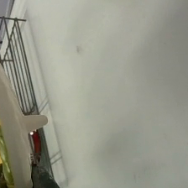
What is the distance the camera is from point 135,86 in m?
0.366

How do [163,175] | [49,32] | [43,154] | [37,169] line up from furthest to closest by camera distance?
[43,154]
[49,32]
[163,175]
[37,169]

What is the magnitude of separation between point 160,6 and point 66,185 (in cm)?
37.0

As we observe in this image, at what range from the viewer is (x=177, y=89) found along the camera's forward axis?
30.9 centimetres

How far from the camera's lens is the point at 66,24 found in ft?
1.672

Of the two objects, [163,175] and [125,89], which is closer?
[163,175]

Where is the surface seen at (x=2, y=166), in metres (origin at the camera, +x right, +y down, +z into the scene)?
(-0.037, 0.029, 0.128)

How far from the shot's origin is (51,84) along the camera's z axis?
23.66 inches

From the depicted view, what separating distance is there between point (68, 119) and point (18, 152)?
16.89 inches

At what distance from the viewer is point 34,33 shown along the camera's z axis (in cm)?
65.4

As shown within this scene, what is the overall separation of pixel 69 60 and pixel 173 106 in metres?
0.236

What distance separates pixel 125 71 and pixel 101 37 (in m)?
0.064

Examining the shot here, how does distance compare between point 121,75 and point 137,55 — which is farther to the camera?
point 121,75

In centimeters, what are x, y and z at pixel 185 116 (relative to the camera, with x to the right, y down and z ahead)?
(7.6, 2.0, 30.5)

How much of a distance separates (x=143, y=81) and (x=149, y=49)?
0.032m

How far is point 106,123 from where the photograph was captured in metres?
0.432

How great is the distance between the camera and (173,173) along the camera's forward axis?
12.77 inches

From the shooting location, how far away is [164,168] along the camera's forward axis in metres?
0.335

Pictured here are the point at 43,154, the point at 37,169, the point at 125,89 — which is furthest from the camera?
the point at 43,154

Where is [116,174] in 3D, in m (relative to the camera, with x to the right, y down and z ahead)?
(0.027, 0.101, 0.422)

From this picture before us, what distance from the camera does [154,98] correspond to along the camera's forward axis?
34.0 centimetres

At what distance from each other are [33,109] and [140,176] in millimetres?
372

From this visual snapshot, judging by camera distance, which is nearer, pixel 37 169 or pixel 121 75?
pixel 37 169
